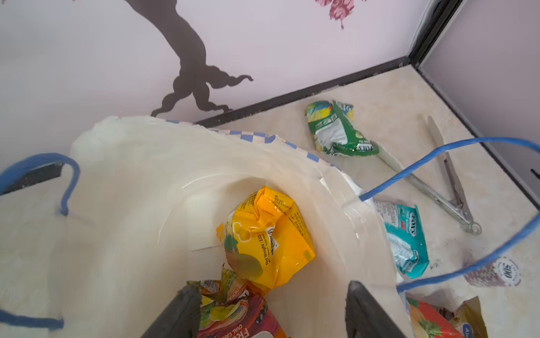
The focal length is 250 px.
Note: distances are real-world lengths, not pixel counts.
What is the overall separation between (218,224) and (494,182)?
1.913 feet

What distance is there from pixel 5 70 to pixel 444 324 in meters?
0.698

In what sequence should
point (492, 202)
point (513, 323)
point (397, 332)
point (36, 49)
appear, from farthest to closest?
point (492, 202)
point (513, 323)
point (36, 49)
point (397, 332)

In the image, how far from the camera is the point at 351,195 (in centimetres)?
23.4

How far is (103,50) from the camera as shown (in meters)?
0.378

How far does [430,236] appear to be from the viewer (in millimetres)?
470

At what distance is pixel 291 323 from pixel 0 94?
556 mm

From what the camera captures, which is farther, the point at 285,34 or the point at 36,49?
the point at 285,34

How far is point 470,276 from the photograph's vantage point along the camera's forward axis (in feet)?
1.419

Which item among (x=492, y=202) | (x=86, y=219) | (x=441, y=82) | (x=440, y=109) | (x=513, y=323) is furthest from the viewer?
(x=441, y=82)

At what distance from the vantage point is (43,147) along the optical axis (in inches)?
18.56

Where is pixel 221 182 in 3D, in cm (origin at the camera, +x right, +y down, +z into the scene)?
(-8.8, 2.2, 44.8)

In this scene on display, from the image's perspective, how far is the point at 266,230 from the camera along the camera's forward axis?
0.351 m

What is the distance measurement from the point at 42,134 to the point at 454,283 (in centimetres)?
78.6

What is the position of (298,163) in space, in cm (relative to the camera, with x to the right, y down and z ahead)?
(3.2, -0.7, 27.5)

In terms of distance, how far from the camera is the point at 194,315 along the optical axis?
96 mm

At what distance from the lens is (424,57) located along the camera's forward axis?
69.9 cm

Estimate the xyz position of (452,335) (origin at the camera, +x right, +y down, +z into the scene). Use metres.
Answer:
(0.239, 0.202, 0.328)

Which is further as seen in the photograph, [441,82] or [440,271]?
[441,82]

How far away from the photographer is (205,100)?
21.48 inches

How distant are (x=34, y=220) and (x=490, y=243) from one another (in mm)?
849

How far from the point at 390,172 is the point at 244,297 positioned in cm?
37.5

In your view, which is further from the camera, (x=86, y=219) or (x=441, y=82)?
(x=441, y=82)
